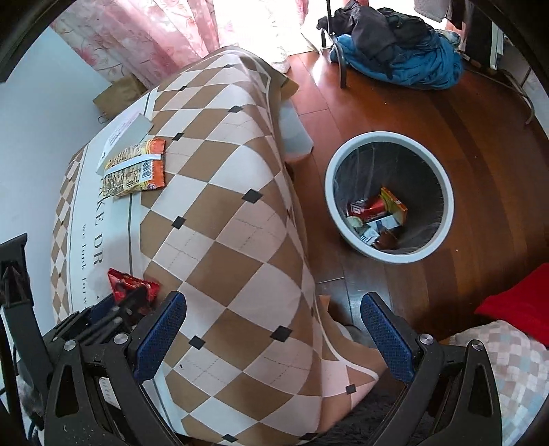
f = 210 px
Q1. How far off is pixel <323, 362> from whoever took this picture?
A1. The depth is 21 cm.

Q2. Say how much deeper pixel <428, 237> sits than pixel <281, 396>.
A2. About 17 cm.

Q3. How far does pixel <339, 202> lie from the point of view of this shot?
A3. Its depth is about 40 cm.

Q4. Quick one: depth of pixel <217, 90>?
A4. 23 cm or so.

